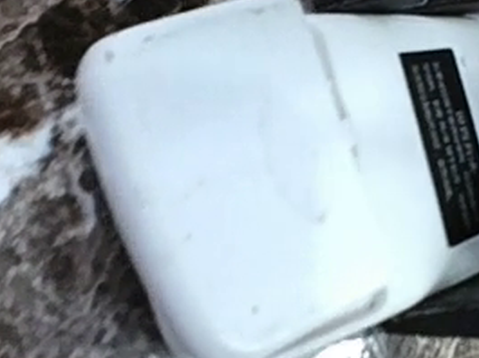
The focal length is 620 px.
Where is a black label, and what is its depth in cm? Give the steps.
Pixel: (456, 160)
Edges: (427, 51), (475, 236)
Size in the image = sqrt((475 - 427)**2 + (236 - 51)**2) = 191 px
Real size ~ 3.7 cm
Distance = focal length * real size / size in the image = 620 * 3.7 / 191 = 12.0 cm
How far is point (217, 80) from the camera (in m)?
0.085
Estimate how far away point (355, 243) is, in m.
0.095
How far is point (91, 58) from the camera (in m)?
0.078
